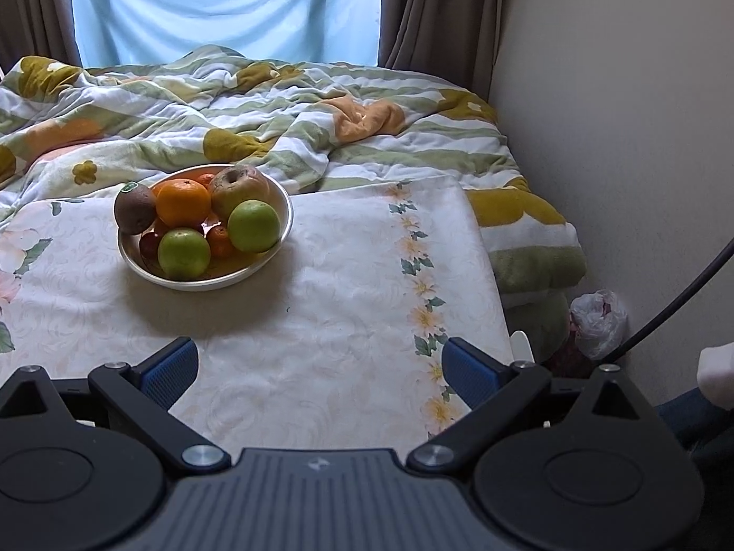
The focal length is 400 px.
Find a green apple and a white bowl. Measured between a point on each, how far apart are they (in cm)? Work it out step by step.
Green apple: at (254, 222), depth ≈ 37.3 cm
White bowl: at (231, 270), depth ≈ 39.3 cm
Offset across the image ≈ 5.4 cm
Depth offset = 39.3 - 37.3 = 2.0 cm
Total distance = sqrt(offset across the image^2 + depth offset^2) = sqrt(5.4^2 + 2.0^2) = 5.8 cm
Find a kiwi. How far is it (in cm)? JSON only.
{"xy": [133, 210], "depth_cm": 37.6}
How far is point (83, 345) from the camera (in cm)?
33.3
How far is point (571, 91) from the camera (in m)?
0.803
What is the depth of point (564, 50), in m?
0.795
